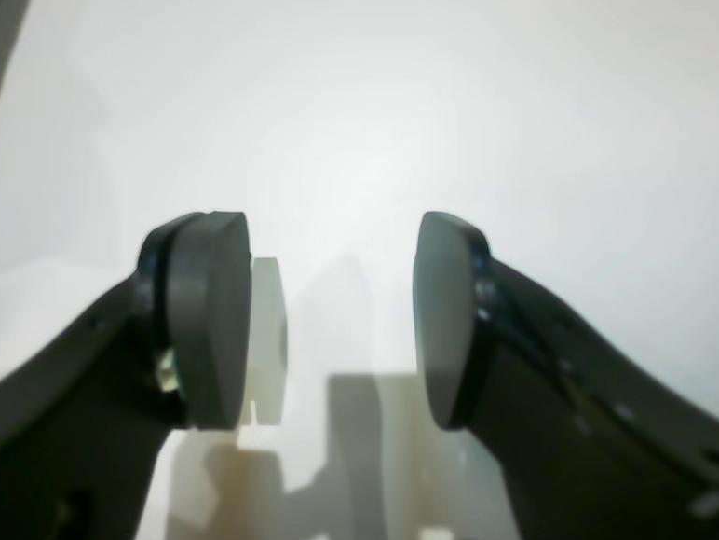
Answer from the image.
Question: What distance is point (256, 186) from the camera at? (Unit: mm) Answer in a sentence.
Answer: The estimated depth of point (256, 186) from the camera is 142 millimeters.

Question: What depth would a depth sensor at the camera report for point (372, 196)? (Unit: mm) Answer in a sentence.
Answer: The picture puts point (372, 196) at a depth of 141 millimeters.

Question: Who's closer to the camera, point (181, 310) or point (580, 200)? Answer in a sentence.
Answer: From the camera's viewpoint, the closer of point (181, 310) and point (580, 200) is point (181, 310).

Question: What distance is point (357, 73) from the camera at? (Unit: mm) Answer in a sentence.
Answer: Measured from the camera, point (357, 73) is 143 millimeters away.

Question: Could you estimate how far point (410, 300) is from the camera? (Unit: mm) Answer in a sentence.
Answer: From the viewpoint of this photo, point (410, 300) is 138 millimeters away.

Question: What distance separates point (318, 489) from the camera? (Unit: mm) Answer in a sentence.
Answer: Measured from the camera, point (318, 489) is 136 millimeters away.

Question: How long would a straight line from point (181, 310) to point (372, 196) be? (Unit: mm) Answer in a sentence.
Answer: In the real scene, point (181, 310) and point (372, 196) are separated by 74 millimeters, point to point.

